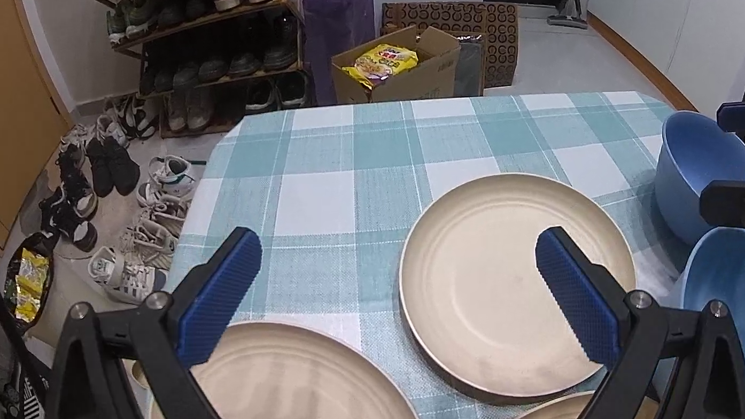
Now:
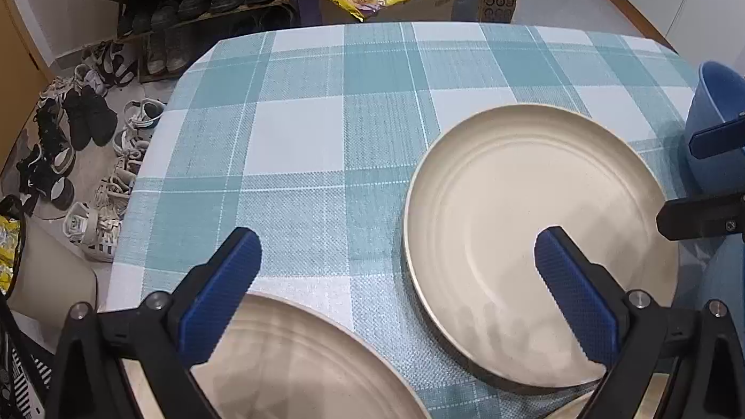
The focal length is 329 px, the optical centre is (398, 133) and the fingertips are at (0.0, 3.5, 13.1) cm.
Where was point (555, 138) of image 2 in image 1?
[530, 200]
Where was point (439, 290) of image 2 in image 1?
[428, 324]
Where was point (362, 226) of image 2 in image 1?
[369, 276]
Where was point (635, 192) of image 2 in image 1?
[602, 241]
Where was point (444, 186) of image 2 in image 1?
[434, 243]
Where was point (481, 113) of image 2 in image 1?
[467, 182]
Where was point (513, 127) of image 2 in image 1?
[494, 193]
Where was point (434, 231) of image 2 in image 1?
[425, 278]
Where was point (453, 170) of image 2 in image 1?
[442, 230]
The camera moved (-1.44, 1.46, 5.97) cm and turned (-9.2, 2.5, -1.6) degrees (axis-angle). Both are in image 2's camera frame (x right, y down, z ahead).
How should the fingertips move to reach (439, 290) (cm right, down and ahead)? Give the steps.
Same point in image 1: (428, 324)
Lens distortion: too large to triangulate
Depth by eye ≈ 17.0 cm
Right of the camera ≈ 2.3 cm
Down from the camera ≈ 8.9 cm
From the fingertips = (right, down, depth) - fingertips = (2.3, 8.9, 17.0) - (0.0, 3.5, 13.1) = (2.3, 5.4, 3.9) cm
Between the fingers? no
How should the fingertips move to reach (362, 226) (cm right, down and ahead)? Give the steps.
Same point in image 1: (369, 276)
Lens distortion: too large to triangulate
Depth by eye ≈ 19.8 cm
Right of the camera ≈ -2.3 cm
Down from the camera ≈ 5.8 cm
From the fingertips = (right, down, depth) - fingertips = (-2.3, 5.8, 19.8) - (0.0, 3.5, 13.1) = (-2.3, 2.3, 6.7) cm
Between the fingers? no
